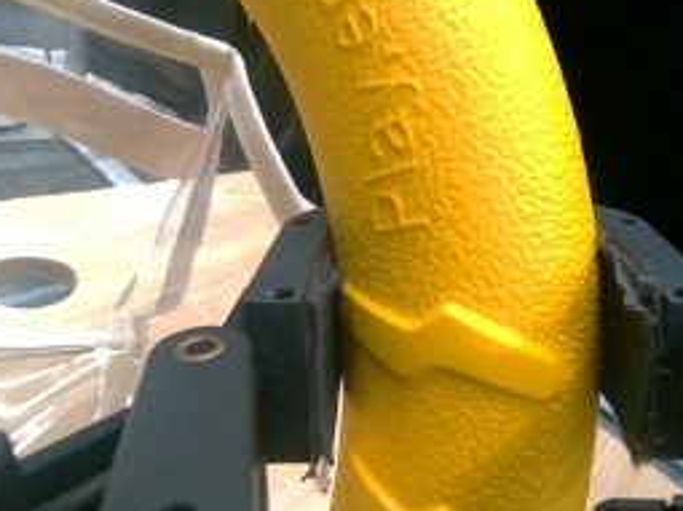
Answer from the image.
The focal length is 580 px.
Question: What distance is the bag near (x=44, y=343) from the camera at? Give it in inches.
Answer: Estimated at 12.8 inches.

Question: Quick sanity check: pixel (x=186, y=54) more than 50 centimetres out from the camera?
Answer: No.

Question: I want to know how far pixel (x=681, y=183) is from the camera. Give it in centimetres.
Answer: 98.5 centimetres, roughly.

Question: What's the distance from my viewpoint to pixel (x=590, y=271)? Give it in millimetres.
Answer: Depth: 85 millimetres.

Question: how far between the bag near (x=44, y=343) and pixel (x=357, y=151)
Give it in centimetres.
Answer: About 29.3 centimetres.

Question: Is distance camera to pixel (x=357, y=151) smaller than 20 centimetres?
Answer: Yes.

